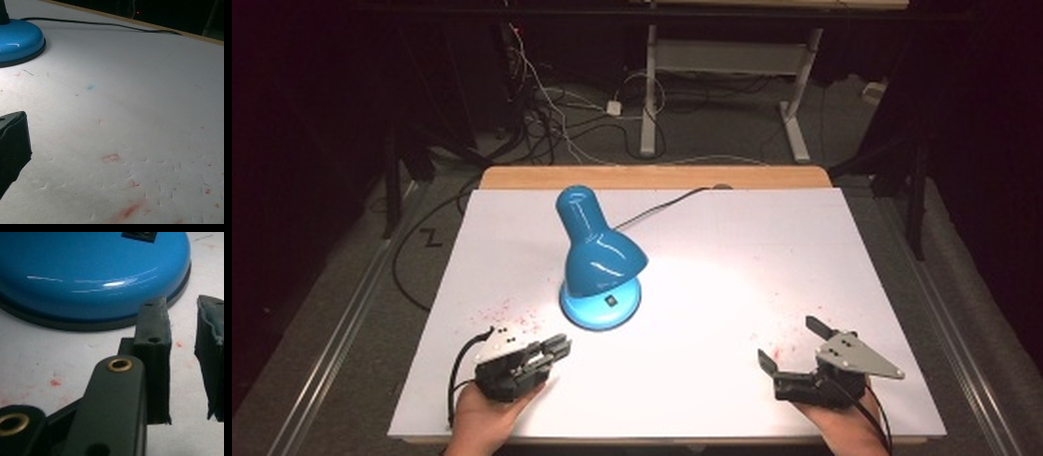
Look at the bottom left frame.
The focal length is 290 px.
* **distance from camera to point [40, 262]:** 16.8 centimeters
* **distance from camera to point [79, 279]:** 16.1 centimeters
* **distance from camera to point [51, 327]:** 17.0 centimeters
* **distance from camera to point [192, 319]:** 17.8 centimeters
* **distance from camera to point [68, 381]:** 15.0 centimeters
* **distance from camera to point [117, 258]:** 17.4 centimeters
